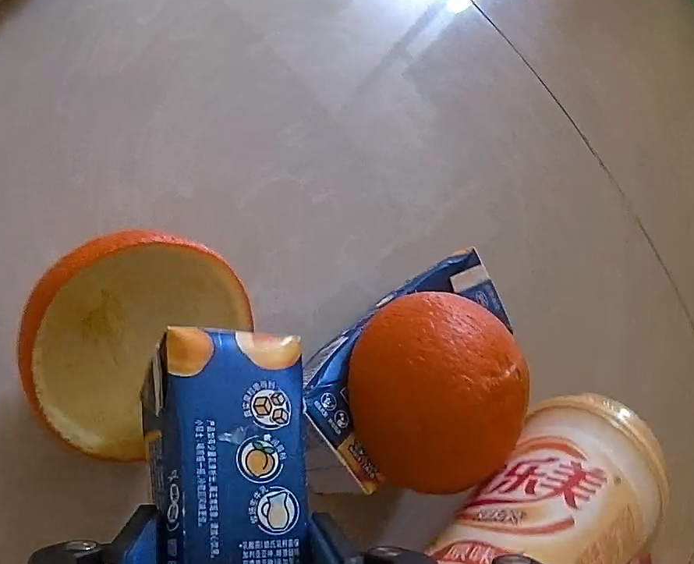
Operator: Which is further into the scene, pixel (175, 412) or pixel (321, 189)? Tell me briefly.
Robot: Checking pixel (175, 412) against pixel (321, 189), the farther from the camera turns out to be pixel (321, 189).
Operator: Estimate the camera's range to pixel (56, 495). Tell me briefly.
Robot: Measured from the camera, pixel (56, 495) is 16.1 centimetres away.
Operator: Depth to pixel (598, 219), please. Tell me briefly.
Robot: From where the picture was taken, pixel (598, 219) is about 36.0 centimetres away.
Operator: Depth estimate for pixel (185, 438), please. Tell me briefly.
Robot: The depth of pixel (185, 438) is 11.0 centimetres.
